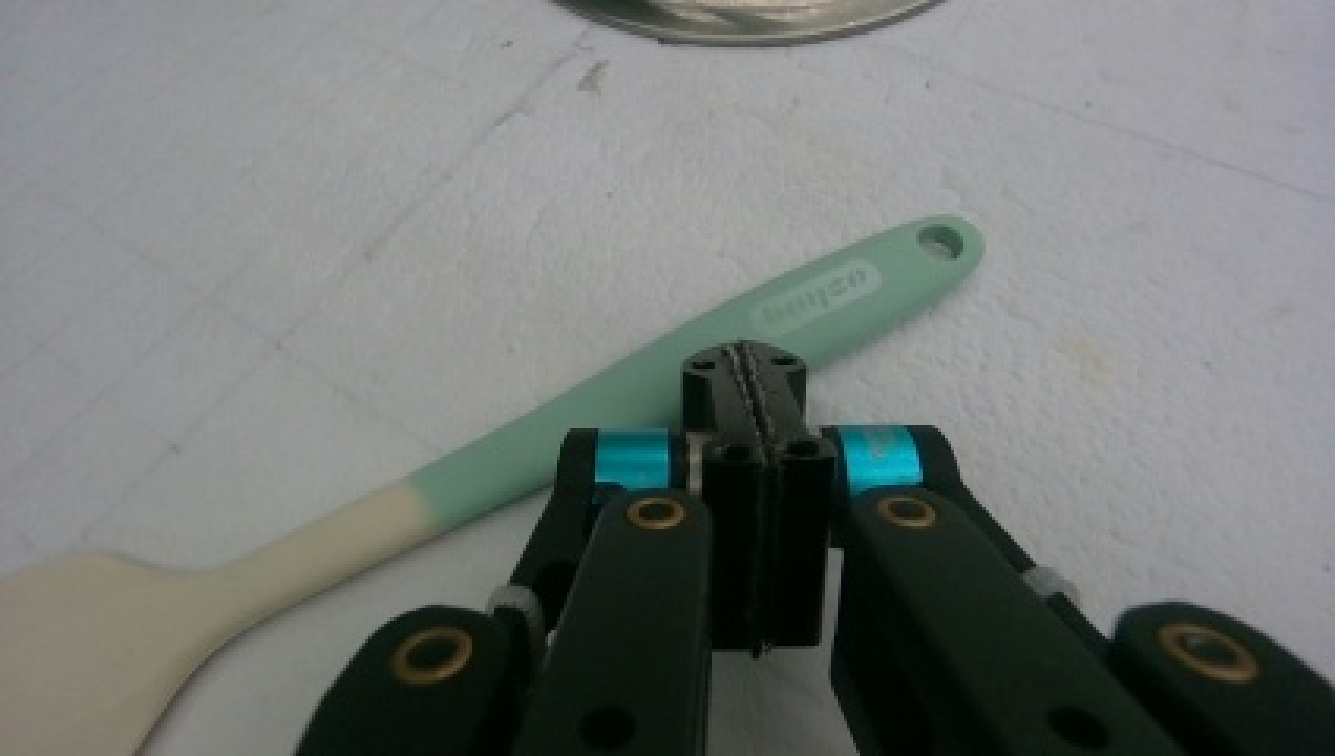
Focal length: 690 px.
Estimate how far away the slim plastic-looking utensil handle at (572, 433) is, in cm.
11.2
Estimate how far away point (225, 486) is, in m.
0.109
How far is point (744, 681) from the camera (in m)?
0.084
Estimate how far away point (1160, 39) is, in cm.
14.6
